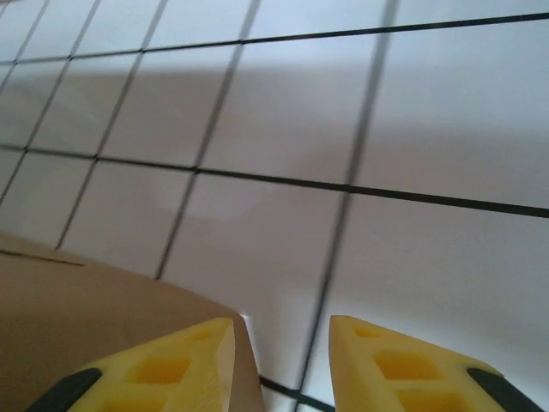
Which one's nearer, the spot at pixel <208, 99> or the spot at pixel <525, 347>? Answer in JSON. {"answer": "spot at pixel <525, 347>"}
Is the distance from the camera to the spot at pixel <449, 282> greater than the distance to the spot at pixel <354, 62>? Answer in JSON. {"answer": false}
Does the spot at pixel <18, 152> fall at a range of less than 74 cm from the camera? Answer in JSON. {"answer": true}
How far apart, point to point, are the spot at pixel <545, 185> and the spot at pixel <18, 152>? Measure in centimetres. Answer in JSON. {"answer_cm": 39.1}
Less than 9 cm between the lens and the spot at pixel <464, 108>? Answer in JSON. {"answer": false}
